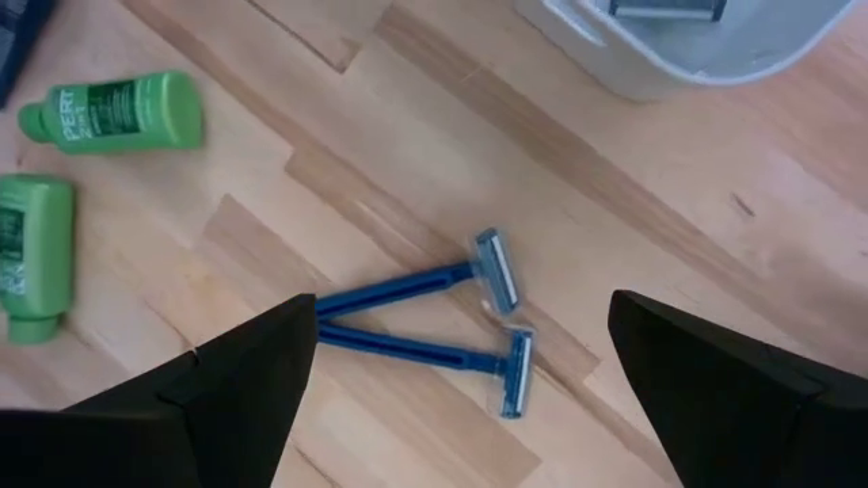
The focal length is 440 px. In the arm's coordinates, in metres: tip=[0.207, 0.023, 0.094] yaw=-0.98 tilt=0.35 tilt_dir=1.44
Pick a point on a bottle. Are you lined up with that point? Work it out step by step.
Bottle: pixel (137, 114)
Where the gripper would land: (509, 255)
Error right in the image ≈ -0.180 m
Error up in the image ≈ 0.066 m
Image right, in the arm's axes = (cos(yaw), sin(yaw)) = (cos(-0.98), sin(-0.98)) = (0.557, -0.830)
Image up, in the arm's axes = (-sin(yaw), cos(yaw)) = (0.830, 0.557)
Move = error right · image right + error up · image up = -0.180 · (0.557, -0.830) + 0.066 · (0.830, 0.557) = (-0.045, 0.186) m
New position = tip + move = (0.207, 0.023) + (-0.045, 0.186) = (0.162, 0.209) m
Distance to move = √((-0.045)² + 0.186²) = 0.191 m
Lined up (within 0.02 m)? 0.191 ≥ 0.02, so no
